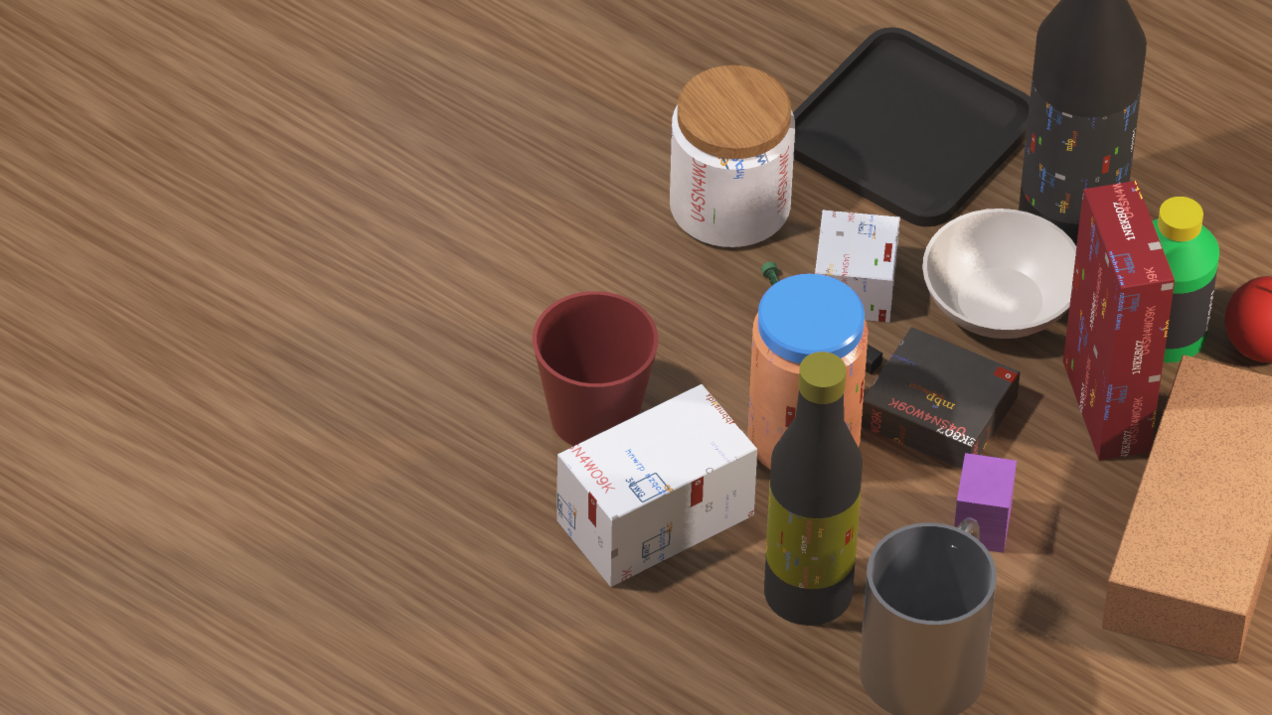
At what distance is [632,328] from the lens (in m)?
3.688

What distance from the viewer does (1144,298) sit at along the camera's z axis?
140.76 inches

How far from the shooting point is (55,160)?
12.684 feet

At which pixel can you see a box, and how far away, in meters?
[861,257], 3.756 meters

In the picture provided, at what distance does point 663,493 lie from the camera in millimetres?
3582

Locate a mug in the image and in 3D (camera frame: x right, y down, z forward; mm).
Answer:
(927, 619), at (196, 176, 3601)

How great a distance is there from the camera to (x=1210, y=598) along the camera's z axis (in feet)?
11.671

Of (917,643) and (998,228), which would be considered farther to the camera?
(998,228)

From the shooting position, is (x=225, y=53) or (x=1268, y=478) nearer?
(x=1268, y=478)

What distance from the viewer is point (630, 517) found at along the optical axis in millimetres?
3577

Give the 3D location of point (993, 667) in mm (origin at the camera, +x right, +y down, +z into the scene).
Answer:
(238, 207, 3583)

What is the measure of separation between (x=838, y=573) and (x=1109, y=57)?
0.410 m

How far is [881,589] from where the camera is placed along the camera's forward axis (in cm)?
355.6

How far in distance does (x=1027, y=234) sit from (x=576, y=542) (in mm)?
415

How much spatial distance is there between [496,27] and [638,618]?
0.558 meters

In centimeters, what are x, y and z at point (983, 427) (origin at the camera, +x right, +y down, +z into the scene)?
(23.8, 4.8, 368.1)

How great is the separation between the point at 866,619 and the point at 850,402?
180 millimetres

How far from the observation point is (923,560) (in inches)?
139.89
